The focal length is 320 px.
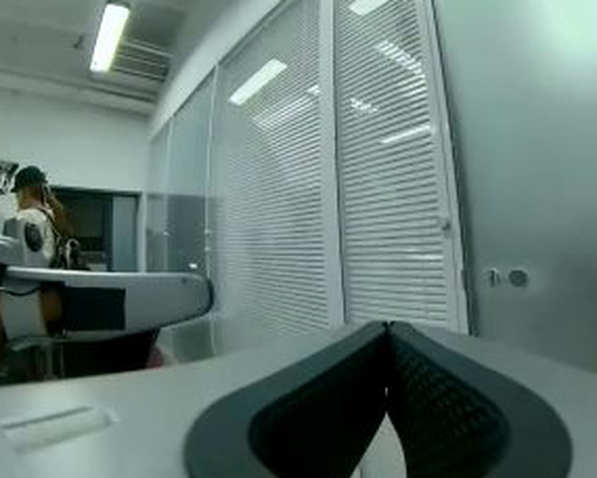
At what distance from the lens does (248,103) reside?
156.3 centimetres

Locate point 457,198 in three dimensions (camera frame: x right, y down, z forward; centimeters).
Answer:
(37.1, -8.9, 67.5)

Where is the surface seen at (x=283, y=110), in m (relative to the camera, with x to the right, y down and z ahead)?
(-0.079, -0.532, 1.280)

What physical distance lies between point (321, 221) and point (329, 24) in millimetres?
753

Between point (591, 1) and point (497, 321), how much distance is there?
76.5 centimetres

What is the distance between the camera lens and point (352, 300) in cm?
97.9

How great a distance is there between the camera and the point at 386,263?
86.6 centimetres

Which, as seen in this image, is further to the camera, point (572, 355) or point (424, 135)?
point (424, 135)

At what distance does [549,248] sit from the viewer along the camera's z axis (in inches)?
20.09

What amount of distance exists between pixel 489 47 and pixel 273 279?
44.41 inches

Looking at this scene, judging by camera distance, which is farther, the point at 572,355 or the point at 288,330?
the point at 288,330

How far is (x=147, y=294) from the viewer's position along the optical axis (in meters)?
0.160

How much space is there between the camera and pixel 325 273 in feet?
3.487

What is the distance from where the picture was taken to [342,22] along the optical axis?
0.991 metres

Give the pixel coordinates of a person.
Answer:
(36,214)

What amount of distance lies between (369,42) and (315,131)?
1.199 feet

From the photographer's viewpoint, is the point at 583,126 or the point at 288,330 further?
the point at 288,330

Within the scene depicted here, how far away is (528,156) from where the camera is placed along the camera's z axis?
0.527m
